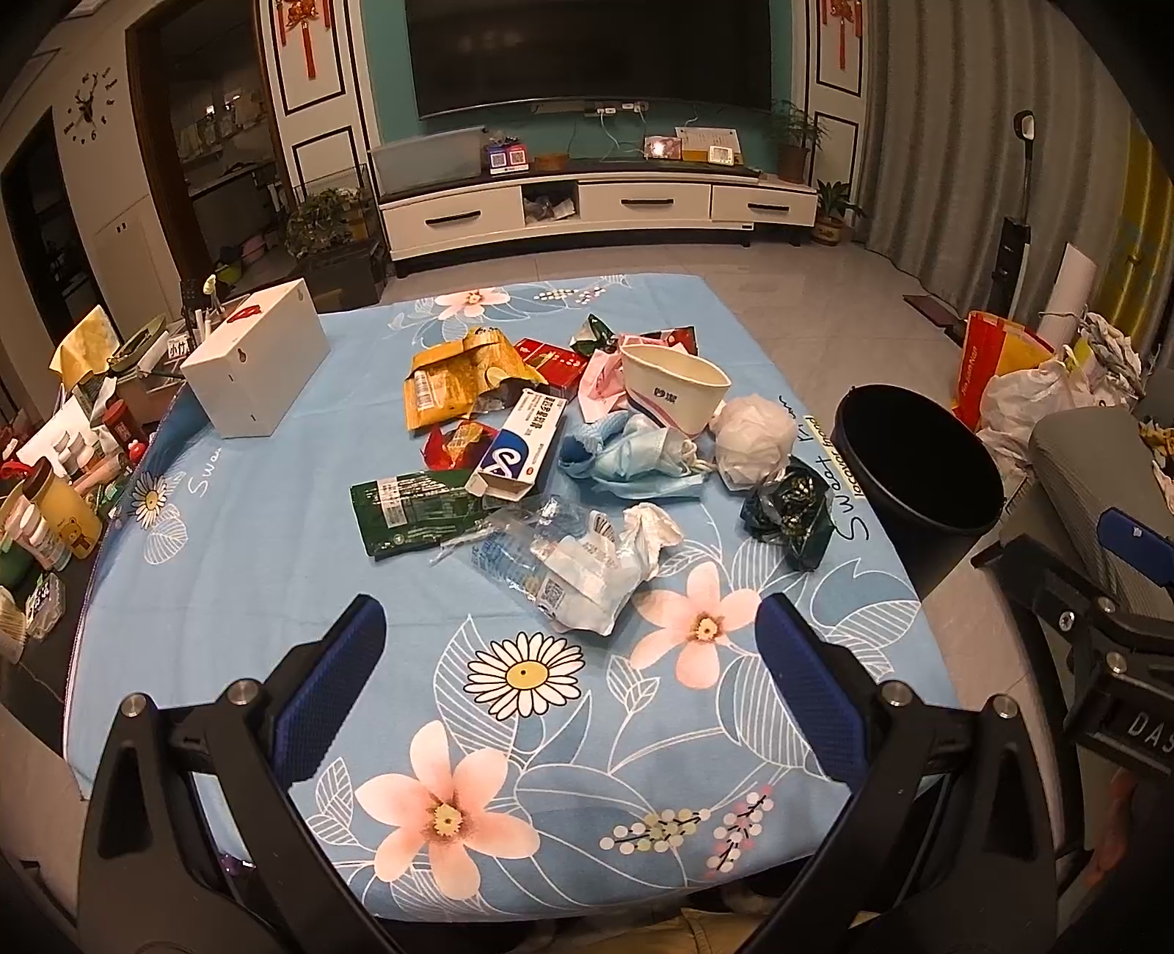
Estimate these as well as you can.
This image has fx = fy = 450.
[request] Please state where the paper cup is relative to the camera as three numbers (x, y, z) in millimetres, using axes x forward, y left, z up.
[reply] 330, -77, 60
